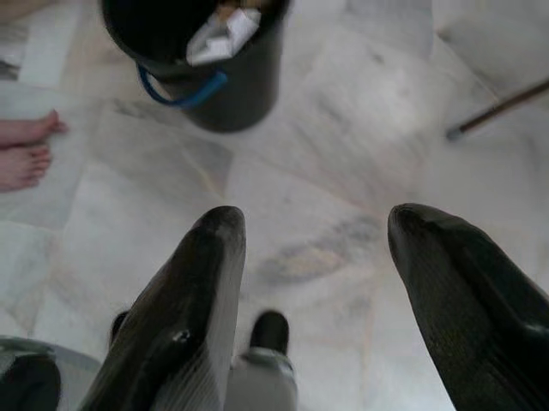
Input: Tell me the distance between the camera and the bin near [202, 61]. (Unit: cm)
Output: 48.2
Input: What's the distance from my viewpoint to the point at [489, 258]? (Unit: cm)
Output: 6.4
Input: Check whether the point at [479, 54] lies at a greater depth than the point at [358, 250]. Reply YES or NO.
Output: YES
